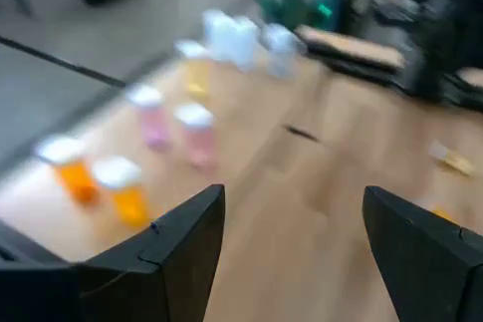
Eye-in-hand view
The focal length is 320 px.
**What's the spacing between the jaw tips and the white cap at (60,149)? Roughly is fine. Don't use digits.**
Twenty-three centimetres

